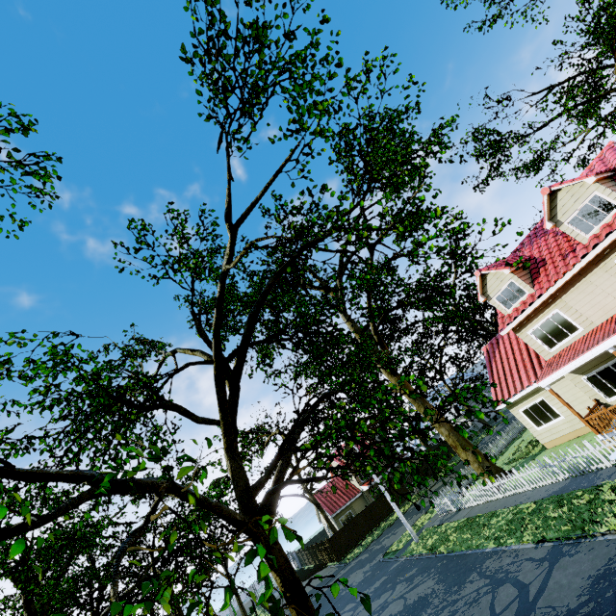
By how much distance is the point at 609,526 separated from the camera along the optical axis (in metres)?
9.34

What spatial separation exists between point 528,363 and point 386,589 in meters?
14.9

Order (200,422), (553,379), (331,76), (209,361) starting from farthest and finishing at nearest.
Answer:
(553,379), (209,361), (200,422), (331,76)

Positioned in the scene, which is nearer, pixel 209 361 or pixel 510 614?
pixel 209 361

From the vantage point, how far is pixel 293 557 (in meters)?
47.8

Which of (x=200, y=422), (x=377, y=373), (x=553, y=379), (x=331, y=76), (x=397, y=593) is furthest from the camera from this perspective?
(x=377, y=373)

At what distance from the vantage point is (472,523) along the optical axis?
1658 cm

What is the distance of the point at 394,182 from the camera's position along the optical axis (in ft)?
30.9

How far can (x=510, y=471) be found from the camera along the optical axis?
19.0 m

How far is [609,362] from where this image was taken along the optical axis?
45.5ft

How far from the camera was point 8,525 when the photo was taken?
193 inches

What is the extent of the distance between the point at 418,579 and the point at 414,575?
96 cm

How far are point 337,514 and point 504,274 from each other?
37.2 m

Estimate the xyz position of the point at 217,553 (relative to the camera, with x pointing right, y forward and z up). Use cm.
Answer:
(-76, 257, -205)

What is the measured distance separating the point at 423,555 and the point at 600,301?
16.3 m

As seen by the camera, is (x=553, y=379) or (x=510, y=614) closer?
(x=510, y=614)

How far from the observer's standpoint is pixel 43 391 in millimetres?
5277

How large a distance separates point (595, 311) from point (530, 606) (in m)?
11.7

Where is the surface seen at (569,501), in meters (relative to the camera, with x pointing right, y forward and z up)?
(10.02, 11.81, -7.44)

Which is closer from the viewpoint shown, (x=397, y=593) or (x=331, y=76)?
(x=331, y=76)

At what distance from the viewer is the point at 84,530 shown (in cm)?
1291

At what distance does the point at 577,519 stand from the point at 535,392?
9.11m

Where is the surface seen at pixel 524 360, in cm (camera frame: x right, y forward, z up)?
(1308, 1864, -317)
